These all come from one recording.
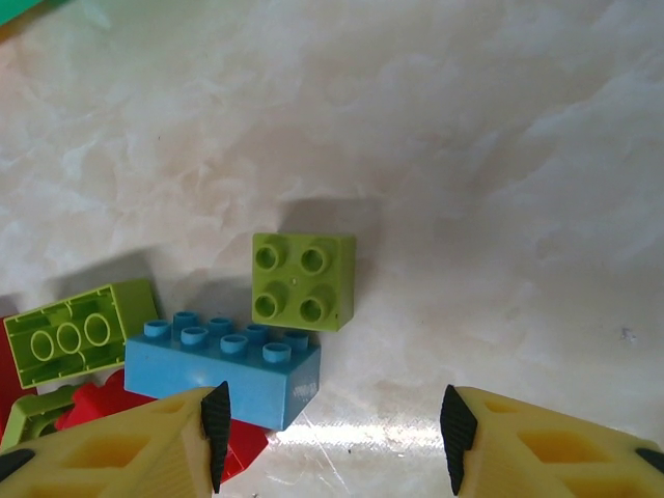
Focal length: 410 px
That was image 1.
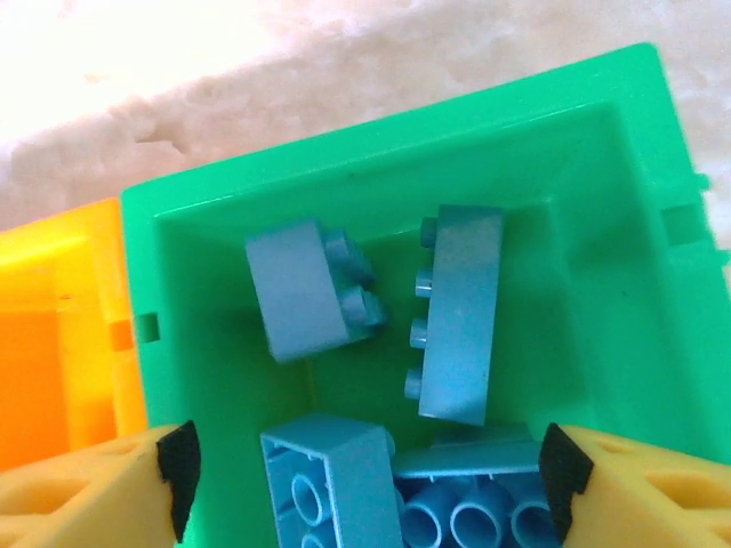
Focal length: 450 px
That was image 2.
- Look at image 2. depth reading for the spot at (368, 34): 18 cm.
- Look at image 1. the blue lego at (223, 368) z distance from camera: 13 cm.
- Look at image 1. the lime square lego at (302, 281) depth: 13 cm.
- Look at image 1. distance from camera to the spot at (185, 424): 7 cm.
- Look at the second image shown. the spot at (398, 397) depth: 17 cm.
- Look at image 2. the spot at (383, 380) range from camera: 17 cm.
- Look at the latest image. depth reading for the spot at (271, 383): 15 cm.
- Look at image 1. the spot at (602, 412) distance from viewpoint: 13 cm.
